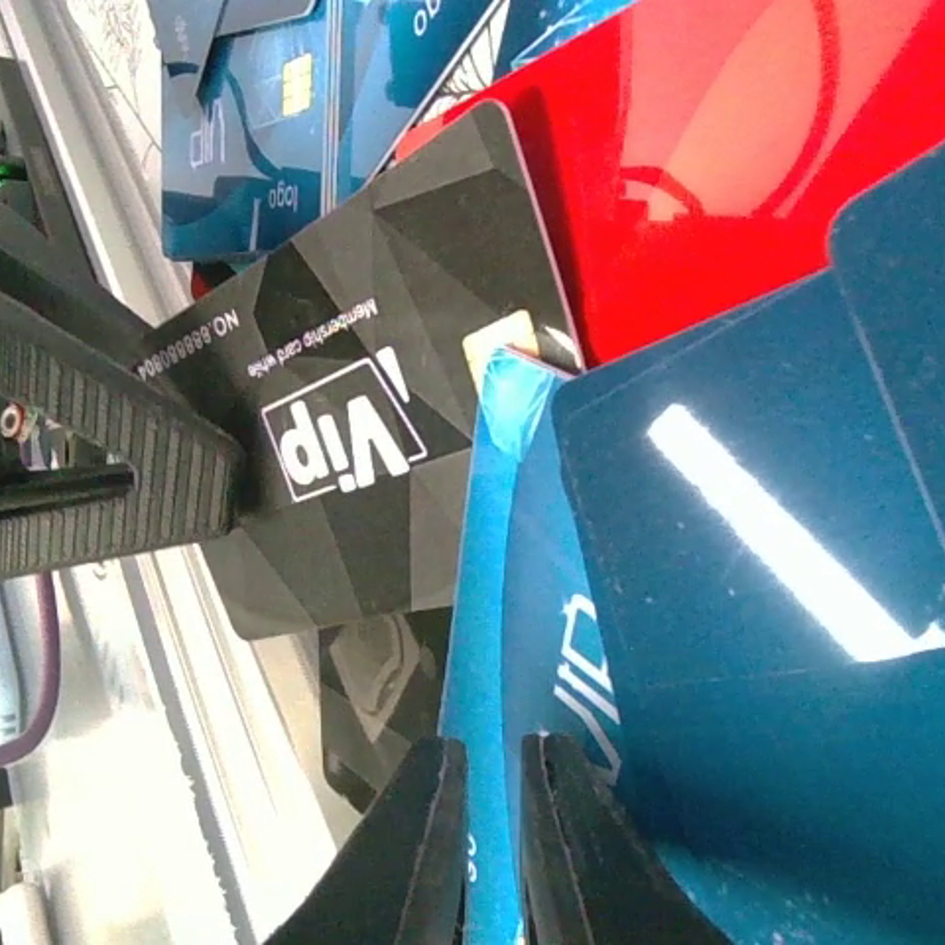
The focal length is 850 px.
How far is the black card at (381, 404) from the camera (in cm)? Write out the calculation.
Physical size ≈ 5.2 cm
Edge pixels: (315, 224), (452, 593)
Size in the image = √((452 - 315)² + (593 - 224)²) = 394 px
Distance = focal length × physical size / size in the image = 850 × 5.2 / 394 = 11.2 cm
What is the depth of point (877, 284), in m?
0.063
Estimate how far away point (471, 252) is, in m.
0.097
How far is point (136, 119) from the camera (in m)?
0.227
